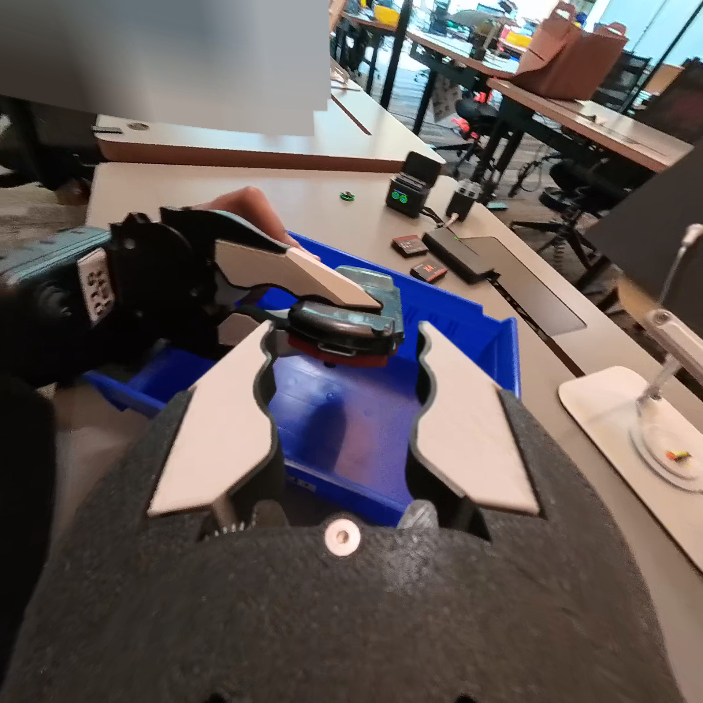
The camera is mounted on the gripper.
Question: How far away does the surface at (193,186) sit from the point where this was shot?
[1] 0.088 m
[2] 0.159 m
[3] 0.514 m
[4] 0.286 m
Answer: [3] 0.514 m

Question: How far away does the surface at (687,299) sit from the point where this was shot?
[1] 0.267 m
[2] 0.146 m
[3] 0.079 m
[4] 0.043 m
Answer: [1] 0.267 m

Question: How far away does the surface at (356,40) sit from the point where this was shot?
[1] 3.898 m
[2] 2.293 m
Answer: [1] 3.898 m

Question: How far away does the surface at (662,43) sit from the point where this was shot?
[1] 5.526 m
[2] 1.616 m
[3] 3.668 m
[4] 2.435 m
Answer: [3] 3.668 m

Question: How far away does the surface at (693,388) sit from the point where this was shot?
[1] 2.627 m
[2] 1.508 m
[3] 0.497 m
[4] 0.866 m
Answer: [2] 1.508 m

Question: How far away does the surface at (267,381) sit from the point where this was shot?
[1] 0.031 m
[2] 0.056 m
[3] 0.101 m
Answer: [3] 0.101 m

